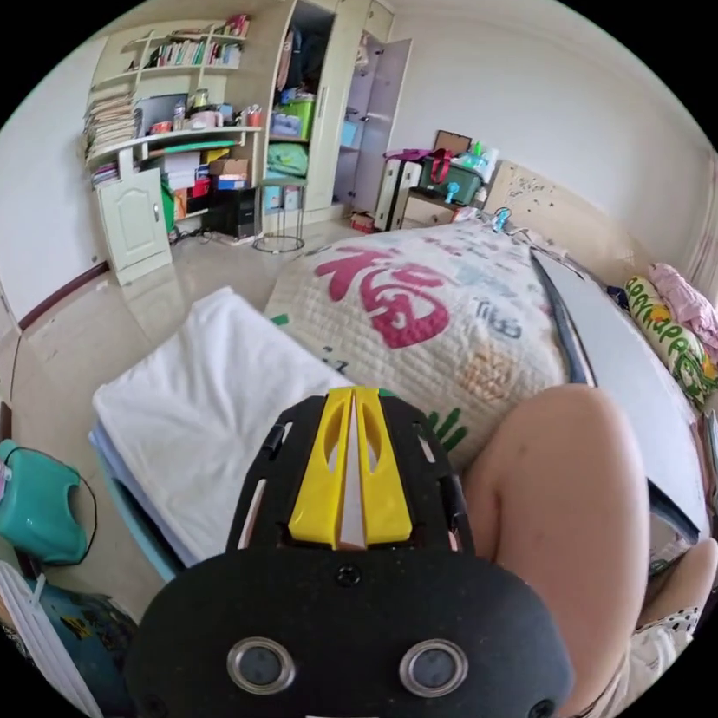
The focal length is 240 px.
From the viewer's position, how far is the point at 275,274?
1.707m

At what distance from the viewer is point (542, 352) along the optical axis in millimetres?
336

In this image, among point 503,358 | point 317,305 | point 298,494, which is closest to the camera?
point 298,494

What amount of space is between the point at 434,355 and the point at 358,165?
11.351 ft

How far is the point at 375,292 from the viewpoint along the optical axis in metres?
0.382

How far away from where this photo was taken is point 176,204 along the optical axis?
63.95 inches

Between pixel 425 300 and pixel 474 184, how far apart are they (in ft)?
8.353

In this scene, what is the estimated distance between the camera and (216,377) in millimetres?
352

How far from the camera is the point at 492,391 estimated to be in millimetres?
320

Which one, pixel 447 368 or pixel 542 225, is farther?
pixel 542 225

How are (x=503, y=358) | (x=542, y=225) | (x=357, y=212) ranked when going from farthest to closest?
(x=357, y=212) → (x=542, y=225) → (x=503, y=358)

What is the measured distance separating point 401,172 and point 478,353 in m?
2.639

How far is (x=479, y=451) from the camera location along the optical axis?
33.1 centimetres

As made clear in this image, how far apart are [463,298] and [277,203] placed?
8.795 ft

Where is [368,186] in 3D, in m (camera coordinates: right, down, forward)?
(0.138, -2.244, 2.768)

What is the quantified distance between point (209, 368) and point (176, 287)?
5.400 ft

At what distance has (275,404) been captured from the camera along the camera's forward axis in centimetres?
33.7

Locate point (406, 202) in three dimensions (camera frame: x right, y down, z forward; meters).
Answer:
(0.481, -1.603, 2.211)

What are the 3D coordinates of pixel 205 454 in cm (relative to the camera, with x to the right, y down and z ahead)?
(-22.4, 13.4, 29.4)

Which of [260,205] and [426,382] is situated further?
[260,205]

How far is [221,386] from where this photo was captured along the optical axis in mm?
347

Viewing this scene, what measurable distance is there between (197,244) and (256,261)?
0.838m

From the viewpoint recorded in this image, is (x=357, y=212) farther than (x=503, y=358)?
Yes
